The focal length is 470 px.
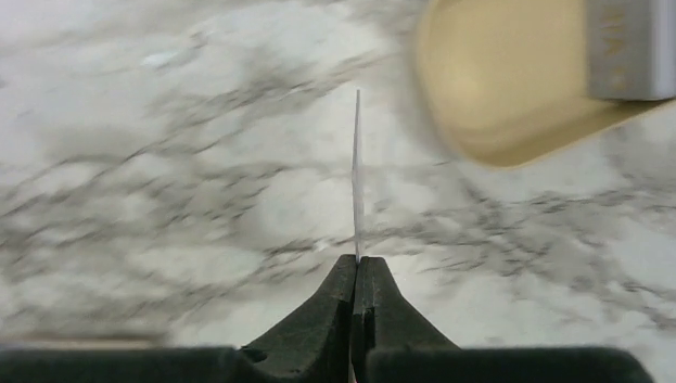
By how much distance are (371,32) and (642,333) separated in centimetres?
28.3

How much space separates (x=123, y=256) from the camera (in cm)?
28.3

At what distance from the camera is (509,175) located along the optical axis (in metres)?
0.287

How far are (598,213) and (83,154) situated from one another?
0.314m

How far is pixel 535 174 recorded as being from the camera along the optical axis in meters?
0.288

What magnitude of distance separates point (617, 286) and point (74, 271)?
0.347m

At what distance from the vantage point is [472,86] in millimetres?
273

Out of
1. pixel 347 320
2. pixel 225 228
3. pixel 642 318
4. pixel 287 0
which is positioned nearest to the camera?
pixel 347 320

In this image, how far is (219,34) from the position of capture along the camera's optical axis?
26.2cm

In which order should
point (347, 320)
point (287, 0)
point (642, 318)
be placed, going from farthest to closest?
point (642, 318), point (287, 0), point (347, 320)

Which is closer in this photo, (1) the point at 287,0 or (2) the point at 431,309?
(1) the point at 287,0

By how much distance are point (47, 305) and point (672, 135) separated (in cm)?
40.1

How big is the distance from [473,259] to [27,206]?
26.1 cm

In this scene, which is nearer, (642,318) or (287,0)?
(287,0)

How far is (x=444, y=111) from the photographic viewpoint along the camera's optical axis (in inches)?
10.84

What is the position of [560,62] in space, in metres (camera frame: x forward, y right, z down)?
(0.272, 0.133, -0.077)

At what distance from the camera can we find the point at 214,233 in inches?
11.15

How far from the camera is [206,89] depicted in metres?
0.268

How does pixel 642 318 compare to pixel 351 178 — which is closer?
pixel 351 178

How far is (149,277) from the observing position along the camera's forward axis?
286 millimetres

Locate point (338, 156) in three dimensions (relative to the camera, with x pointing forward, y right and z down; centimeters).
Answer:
(27.9, 0.1, -2.0)

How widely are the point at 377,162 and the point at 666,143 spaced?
0.635ft

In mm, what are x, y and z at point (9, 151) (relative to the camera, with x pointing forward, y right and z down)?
(268, -175, -21)
